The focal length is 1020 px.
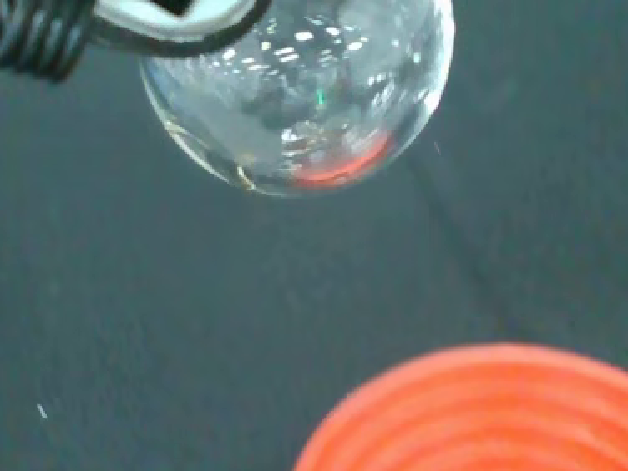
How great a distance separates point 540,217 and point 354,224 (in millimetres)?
62

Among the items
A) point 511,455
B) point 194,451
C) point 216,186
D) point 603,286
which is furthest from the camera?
point 216,186

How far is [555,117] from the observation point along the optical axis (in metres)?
0.389

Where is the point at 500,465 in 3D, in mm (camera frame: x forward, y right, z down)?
(245, 45, 55)

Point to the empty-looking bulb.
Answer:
(304, 74)

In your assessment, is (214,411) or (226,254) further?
(226,254)

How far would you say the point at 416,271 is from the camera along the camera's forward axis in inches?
13.18

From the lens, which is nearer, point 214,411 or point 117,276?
point 214,411

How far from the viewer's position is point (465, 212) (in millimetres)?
354

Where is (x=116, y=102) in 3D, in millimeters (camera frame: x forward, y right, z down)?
(414, -80, -54)

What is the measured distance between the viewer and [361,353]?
1.021 ft

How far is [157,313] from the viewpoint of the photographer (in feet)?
1.077

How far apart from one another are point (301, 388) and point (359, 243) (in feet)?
0.210

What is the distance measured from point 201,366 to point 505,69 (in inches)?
7.21

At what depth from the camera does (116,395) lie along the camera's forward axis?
305mm

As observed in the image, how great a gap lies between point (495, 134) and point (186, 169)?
0.377 feet

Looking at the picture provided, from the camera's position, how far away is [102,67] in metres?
0.433

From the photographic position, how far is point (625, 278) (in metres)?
0.328
